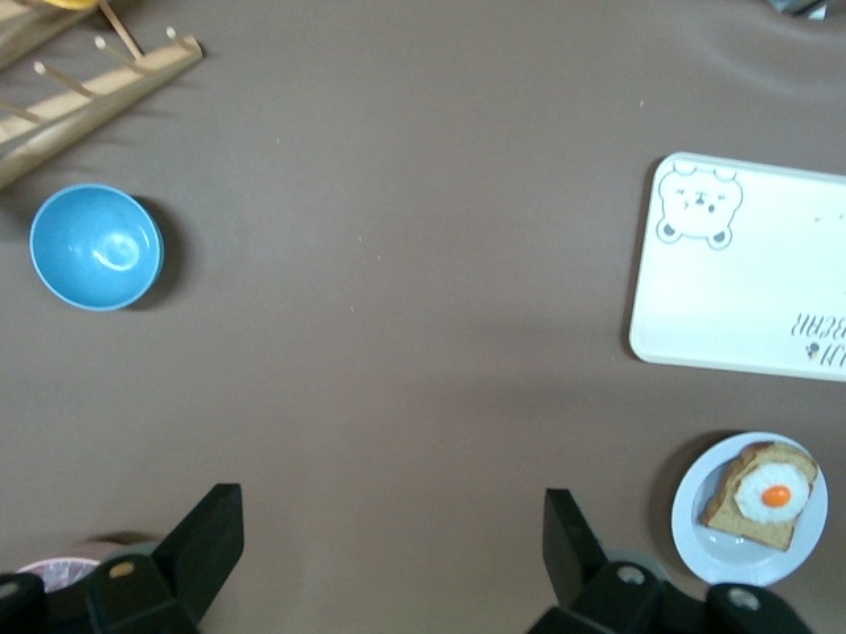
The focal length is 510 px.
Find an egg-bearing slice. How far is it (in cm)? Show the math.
Location: (773, 492)
Opposite edges: (740, 510), (805, 478)
Size in the image = √((805 − 740)² + (510 − 478)²) = 72 px
Real size ≈ 9.1 cm
Depth = focal length × real size / size in the image = 510 × 9.1 / 72 = 64.5 cm
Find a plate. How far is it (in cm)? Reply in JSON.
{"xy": [721, 558], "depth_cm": 69.5}
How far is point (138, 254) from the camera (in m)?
0.593
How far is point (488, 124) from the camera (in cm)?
62.5
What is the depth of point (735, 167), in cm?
65.4
